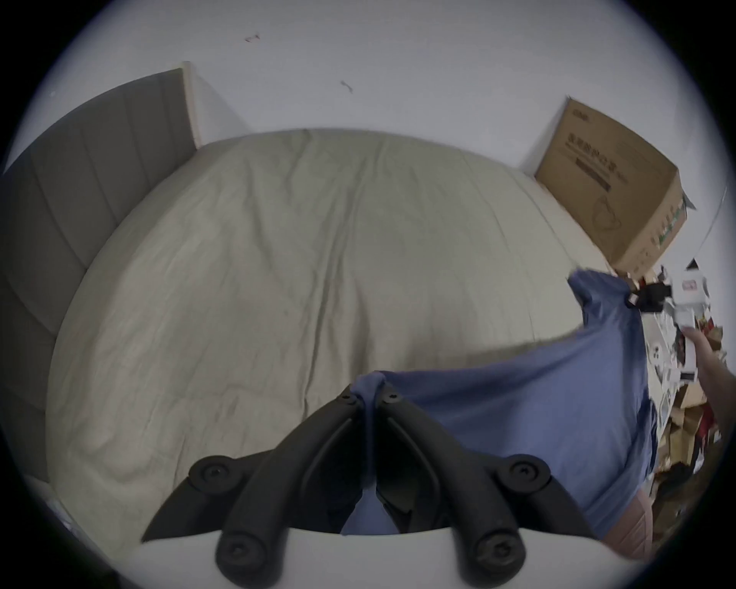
[INFO] Euclidean distance pixel (300,226) to pixel (211,142) (cm): 79.9
[INFO] Euclidean distance pixel (357,273) to pixel (496,147) (cm): 95.0
[INFO] Euclidean distance pixel (375,460) to pixel (448,199) (cm): 43.5
